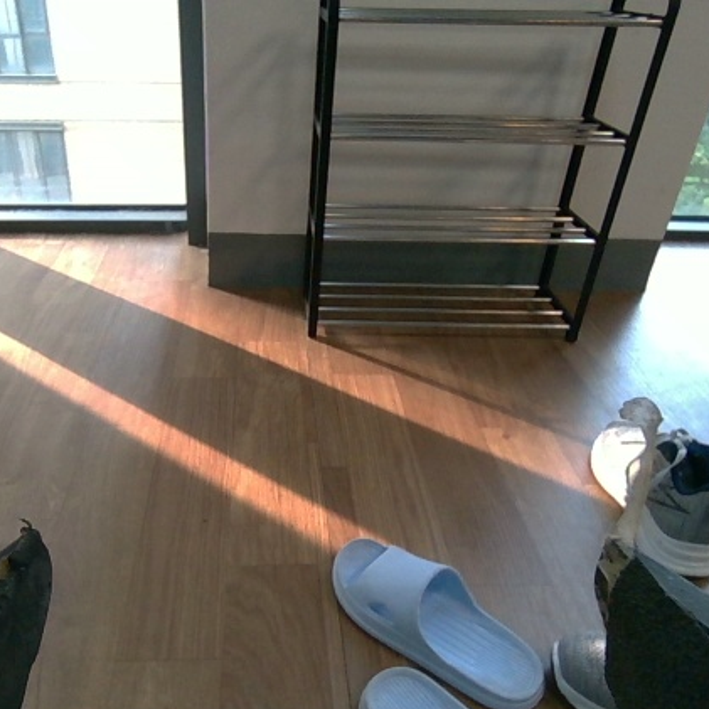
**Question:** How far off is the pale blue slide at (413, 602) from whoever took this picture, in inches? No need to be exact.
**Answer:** 26in

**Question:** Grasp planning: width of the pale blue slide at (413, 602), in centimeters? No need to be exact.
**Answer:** 10cm

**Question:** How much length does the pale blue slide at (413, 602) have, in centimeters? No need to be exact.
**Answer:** 23cm

